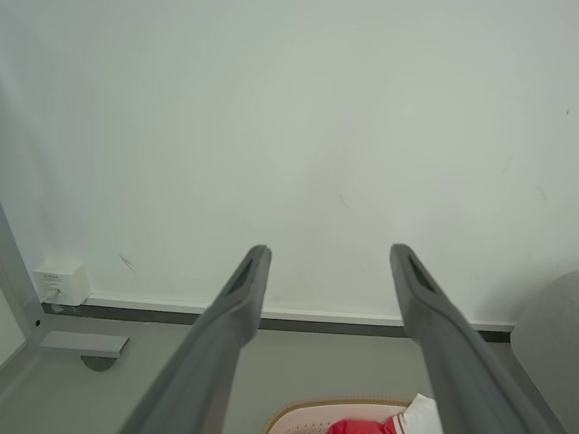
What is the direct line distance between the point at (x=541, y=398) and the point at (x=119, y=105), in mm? About 956 mm.
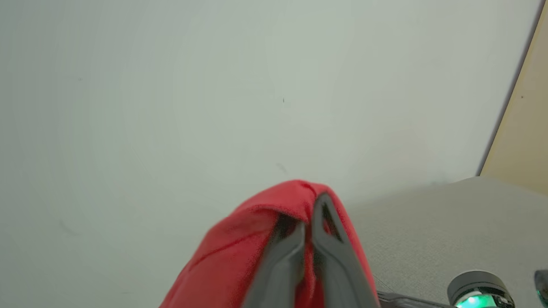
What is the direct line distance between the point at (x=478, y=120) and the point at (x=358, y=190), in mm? About 790 mm.
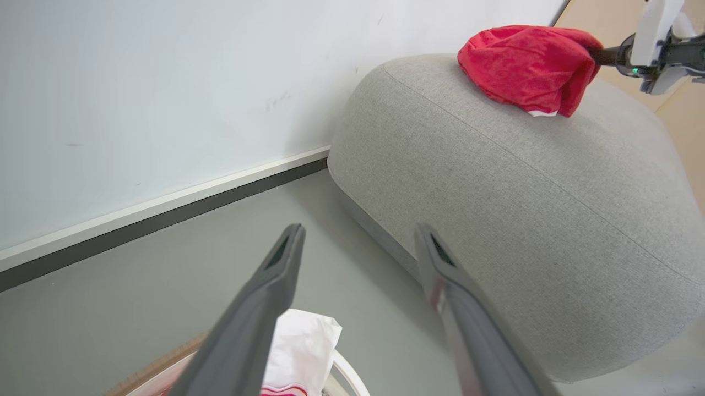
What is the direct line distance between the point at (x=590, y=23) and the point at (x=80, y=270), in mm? About 1681 mm.
